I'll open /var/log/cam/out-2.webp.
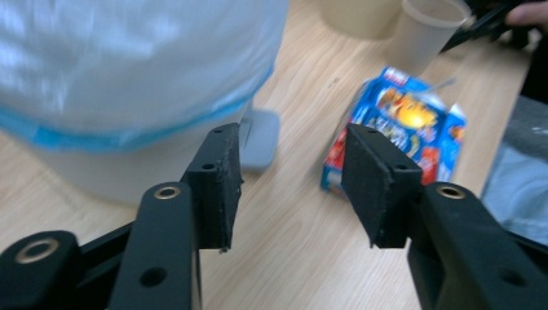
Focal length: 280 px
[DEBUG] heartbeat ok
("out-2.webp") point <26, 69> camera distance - 8.8 centimetres
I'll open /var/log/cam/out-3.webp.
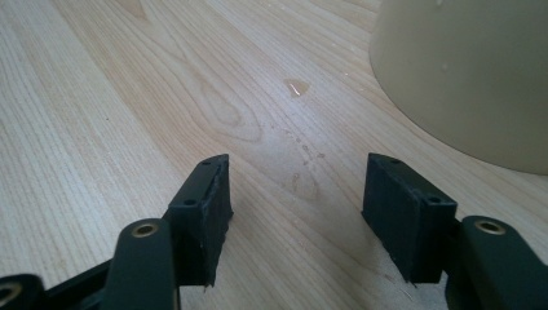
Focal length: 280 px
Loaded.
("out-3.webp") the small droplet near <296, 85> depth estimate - 14.3 centimetres
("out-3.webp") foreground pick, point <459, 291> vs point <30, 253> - Point <459, 291>
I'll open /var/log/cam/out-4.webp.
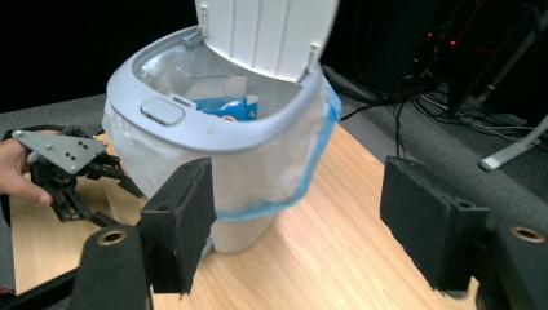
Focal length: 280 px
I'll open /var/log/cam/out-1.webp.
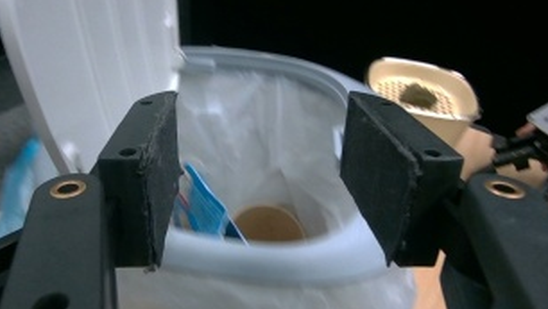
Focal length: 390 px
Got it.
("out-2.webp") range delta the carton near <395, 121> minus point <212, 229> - 20.8 centimetres
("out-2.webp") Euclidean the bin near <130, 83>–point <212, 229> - 5.6 centimetres
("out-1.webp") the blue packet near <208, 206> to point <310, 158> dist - 11.1 centimetres
